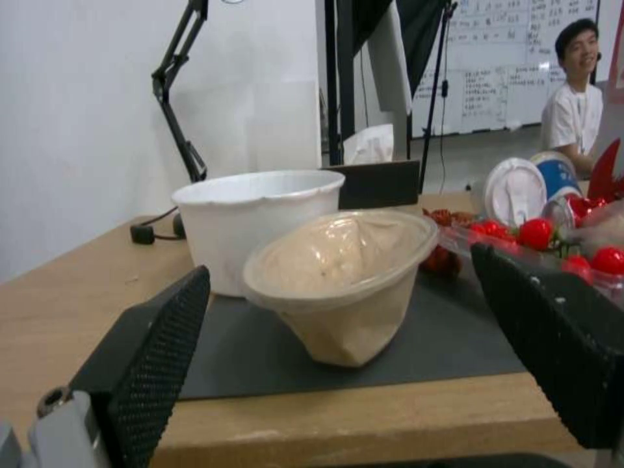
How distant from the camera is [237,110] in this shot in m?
0.771

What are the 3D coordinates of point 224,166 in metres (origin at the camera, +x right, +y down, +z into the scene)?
(-0.225, -0.135, 0.796)

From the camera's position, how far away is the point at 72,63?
745mm

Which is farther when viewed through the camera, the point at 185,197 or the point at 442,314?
the point at 185,197

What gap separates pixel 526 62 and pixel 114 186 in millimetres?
2854

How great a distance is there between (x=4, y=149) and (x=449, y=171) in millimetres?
2895

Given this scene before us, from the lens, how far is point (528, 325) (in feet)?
0.286

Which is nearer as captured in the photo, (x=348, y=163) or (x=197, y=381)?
(x=197, y=381)

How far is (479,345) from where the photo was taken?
25.2cm

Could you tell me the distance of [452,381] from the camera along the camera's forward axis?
0.725 feet

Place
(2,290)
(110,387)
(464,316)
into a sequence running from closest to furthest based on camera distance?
1. (110,387)
2. (464,316)
3. (2,290)

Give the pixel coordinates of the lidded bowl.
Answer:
(338,286)

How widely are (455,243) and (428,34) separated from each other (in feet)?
3.912

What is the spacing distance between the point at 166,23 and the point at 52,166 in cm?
40.1

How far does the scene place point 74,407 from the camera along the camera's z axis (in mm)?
61

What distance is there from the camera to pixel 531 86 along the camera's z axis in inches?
97.66

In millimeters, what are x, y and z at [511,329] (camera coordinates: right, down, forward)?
(60, 21, 96)

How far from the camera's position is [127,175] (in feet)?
2.628
